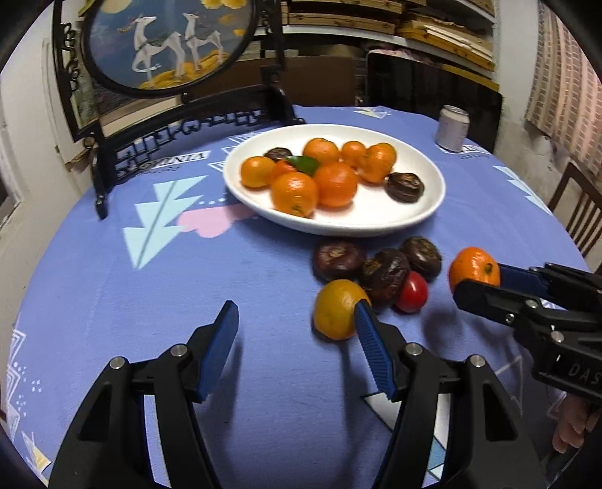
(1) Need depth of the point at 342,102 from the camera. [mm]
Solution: 969 millimetres
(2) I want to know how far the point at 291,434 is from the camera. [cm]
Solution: 10.1 centimetres
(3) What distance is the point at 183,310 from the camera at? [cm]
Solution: 15.8 centimetres
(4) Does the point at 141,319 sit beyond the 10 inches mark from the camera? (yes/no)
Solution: no
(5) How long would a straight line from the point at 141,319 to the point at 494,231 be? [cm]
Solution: 38.3 centimetres
